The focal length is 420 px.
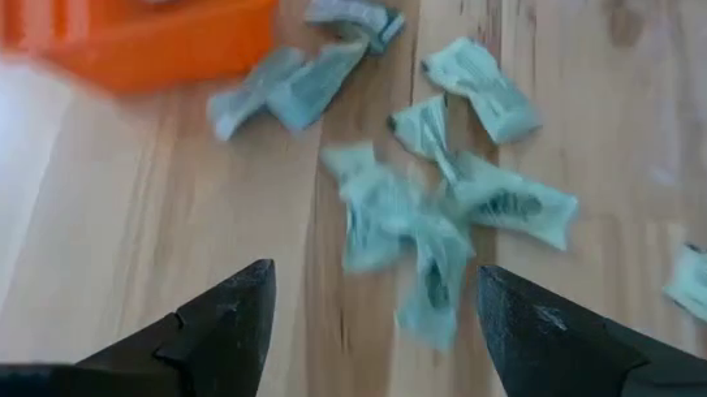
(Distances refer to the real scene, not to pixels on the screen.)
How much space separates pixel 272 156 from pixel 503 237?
115 millimetres

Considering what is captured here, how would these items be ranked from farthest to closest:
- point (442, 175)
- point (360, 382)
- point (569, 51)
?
point (569, 51)
point (442, 175)
point (360, 382)

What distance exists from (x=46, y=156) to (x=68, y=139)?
0.52 inches

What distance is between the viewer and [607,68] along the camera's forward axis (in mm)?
222

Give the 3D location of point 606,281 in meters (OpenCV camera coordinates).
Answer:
(0.113, 0.037, 0.189)

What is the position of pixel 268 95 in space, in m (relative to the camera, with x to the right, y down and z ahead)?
(-0.041, -0.049, 0.203)

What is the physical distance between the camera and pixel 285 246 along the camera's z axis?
193 mm

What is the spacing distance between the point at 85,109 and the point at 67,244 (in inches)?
2.75

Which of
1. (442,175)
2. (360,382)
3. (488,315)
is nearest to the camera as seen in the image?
(488,315)

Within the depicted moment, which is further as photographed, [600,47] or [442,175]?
[600,47]

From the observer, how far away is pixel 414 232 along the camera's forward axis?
17.9 cm

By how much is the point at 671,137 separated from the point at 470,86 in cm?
10.2

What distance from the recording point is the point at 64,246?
192mm

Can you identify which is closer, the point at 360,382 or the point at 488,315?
the point at 488,315

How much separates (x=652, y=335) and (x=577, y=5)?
0.172m

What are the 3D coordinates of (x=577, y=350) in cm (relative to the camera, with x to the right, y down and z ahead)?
(3.7, 2.5, 6.9)

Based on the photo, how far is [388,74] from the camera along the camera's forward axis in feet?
0.721

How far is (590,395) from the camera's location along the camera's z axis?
0.066m

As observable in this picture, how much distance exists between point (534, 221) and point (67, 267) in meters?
0.215

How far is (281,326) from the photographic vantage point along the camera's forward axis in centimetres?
18.2

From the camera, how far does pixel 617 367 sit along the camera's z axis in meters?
0.060

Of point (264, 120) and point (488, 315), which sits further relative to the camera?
point (264, 120)

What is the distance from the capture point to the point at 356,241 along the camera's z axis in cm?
18.8
